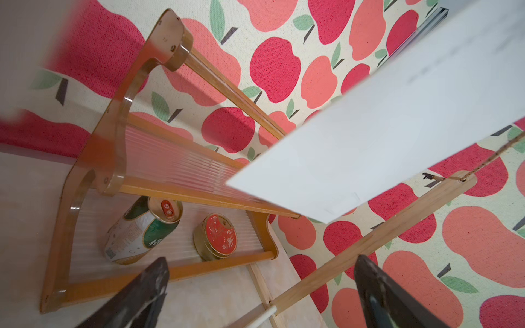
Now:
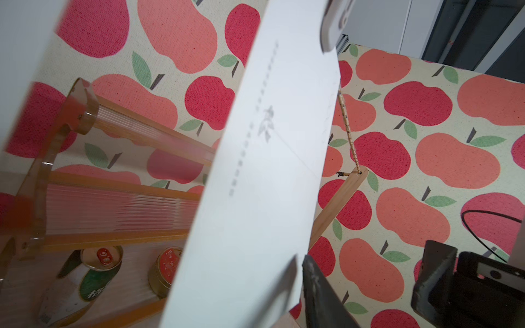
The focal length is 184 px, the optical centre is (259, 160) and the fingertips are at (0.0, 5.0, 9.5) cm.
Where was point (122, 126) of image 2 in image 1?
[208, 70]
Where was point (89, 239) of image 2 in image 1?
[159, 188]
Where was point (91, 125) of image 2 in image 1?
[183, 61]
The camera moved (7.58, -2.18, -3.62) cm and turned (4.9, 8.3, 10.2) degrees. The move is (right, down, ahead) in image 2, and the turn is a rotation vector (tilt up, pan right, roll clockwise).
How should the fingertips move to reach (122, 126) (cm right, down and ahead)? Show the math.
Same point in image 1: (208, 70)
Lens distortion: small
Corrected for the turn = (208, 70) rotated by (-4.9, -8.3, -10.2) degrees = (166, 97)
Parallax in x = 166 − 122 = 44 px
Pixels from centre = 166 − 259 = -93 px
Depth = (focal length × move right − pixels from centre × move ahead) / parallax = (184 × 7.58 − (-93) × (-3.62)) / 44 = (1394.72 − 336.66) / 44 = 1058.06 / 44 = 24.0 cm
Right of the camera ≈ -17.9 cm
Down from the camera ≈ -4.1 cm
From the fingertips = (right, down, depth) − fingertips = (-17.9, -4.1, 24.0) − (0.0, 5.0, 9.5) = (-17.9, -9.1, 14.5) cm
Between the fingers? no
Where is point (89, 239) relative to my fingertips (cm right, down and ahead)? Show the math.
Same point in image 1: (159, 188)
Lens distortion: small
Corrected for the turn = (159, 188) rotated by (-4.9, -8.3, -10.2) degrees = (128, 230)
Parallax in x = 128 − 89 = 39 px
Pixels from centre = 128 − 259 = -131 px
Depth = (focal length × move right − pixels from centre × move ahead) / parallax = (184 × 7.58 − (-131) × (-3.62)) / 39 = (1394.72 − 474.22) / 39 = 920.5 / 39 = 23.6 cm
Right of the camera ≈ -21.9 cm
Down from the camera ≈ 9.5 cm
From the fingertips = (right, down, depth) − fingertips = (-21.9, 9.5, 23.6) − (0.0, 5.0, 9.5) = (-21.9, 4.5, 14.1) cm
Between the fingers? no
